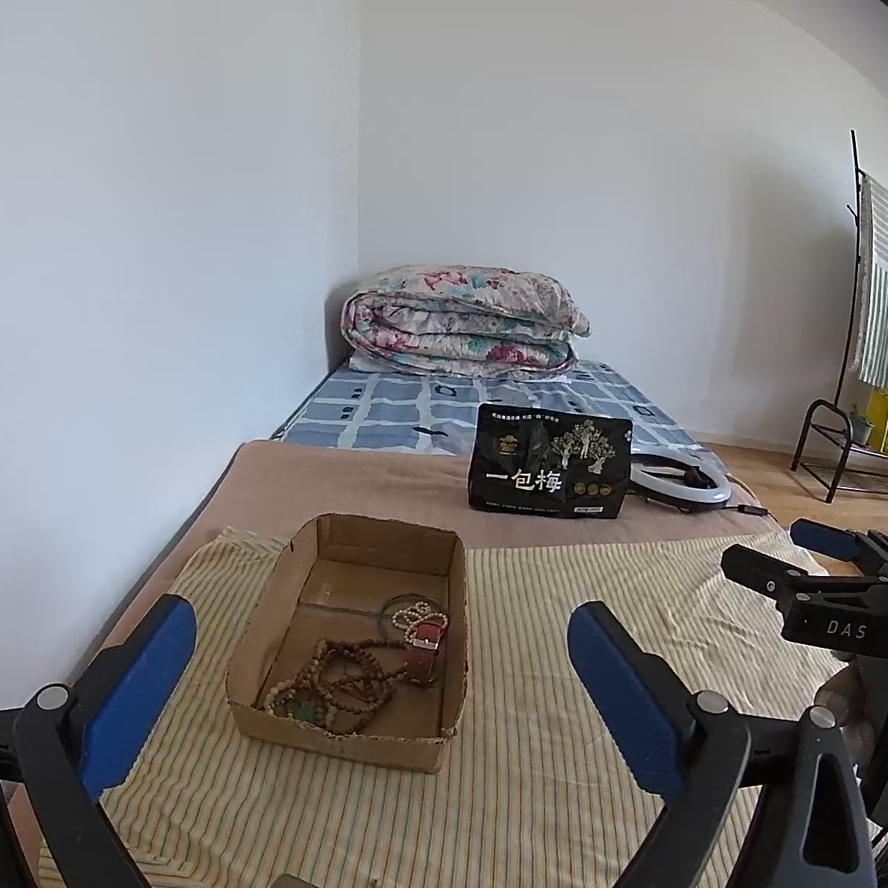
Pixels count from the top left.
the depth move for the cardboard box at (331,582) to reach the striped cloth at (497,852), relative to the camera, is closer
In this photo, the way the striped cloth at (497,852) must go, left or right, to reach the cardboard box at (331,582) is left.
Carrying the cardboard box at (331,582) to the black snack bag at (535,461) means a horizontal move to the right in the frame.
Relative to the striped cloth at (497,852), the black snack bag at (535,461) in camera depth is farther.
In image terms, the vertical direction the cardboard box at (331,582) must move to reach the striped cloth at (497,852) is down.
